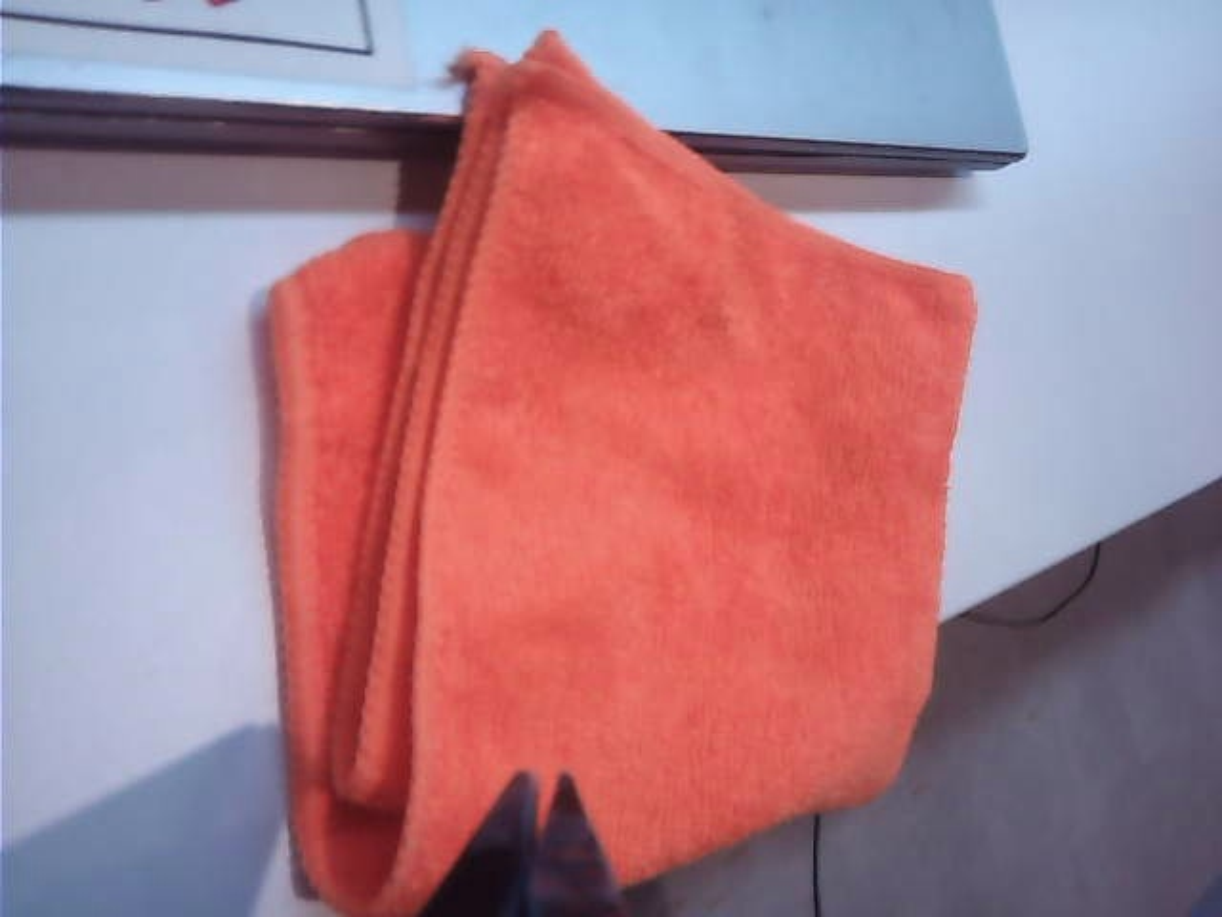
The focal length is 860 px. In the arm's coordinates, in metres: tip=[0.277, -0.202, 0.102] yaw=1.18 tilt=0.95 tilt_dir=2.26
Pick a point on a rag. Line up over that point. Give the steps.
Rag: pixel (650, 497)
Going straight down, the gripper lands at: (365, 777)
Error right in the image ~ 0.058 m
Error up in the image ~ 0.058 m
Image right, in the arm's axes = (cos(yaw), sin(yaw)) = (cos(1.18), sin(1.18)) = (0.381, 0.925)
Image up, in the arm's axes = (-sin(yaw), cos(yaw)) = (-0.925, 0.381)
Move = error right * image right + error up * image up = 0.058 * (0.381, 0.925) + 0.058 * (-0.925, 0.381) = (-0.032, 0.076) m
Goal = tip + move = (0.277, -0.202) + (-0.032, 0.076) = (0.245, -0.126) m
Length of the move = sqrt((-0.032)**2 + 0.076**2) = 0.082 m
Lined up before moving (within 0.02 m)? 0.082 >= 0.02, so no
